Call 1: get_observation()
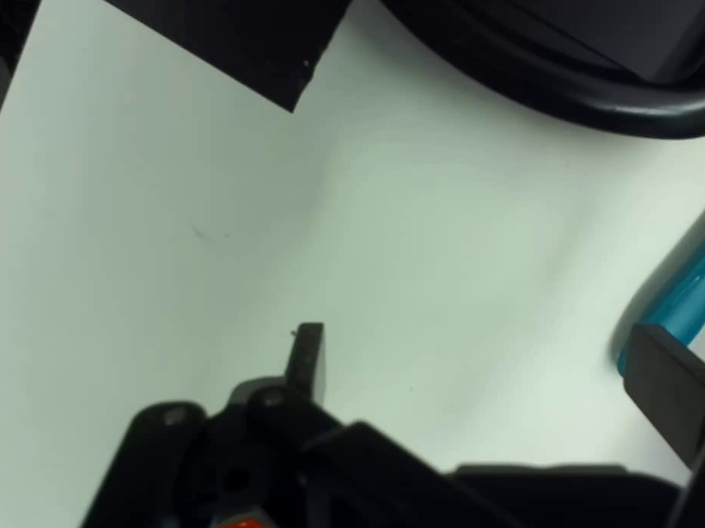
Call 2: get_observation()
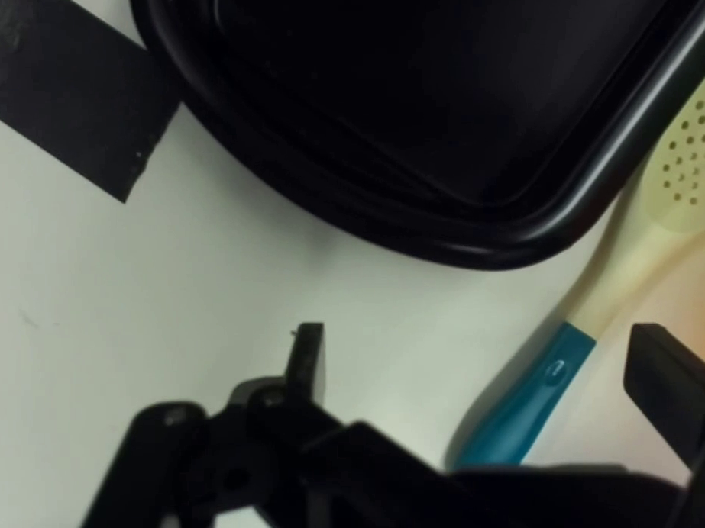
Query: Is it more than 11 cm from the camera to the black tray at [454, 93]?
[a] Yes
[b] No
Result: [a]
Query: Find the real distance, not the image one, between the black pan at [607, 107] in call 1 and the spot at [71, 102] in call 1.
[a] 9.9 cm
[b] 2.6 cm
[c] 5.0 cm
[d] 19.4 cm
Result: [d]
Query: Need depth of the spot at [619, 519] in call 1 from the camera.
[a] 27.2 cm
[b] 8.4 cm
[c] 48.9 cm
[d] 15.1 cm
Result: [b]
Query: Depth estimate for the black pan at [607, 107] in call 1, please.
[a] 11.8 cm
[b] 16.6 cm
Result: [b]
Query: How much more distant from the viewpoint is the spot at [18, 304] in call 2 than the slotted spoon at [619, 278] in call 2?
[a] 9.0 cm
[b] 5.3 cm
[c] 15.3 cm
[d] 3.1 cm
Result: [d]
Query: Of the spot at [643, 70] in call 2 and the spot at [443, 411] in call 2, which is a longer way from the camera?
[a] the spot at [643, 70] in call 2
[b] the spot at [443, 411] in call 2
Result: [b]
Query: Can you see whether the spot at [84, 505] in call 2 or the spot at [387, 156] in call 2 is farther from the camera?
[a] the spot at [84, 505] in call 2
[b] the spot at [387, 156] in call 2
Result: [a]
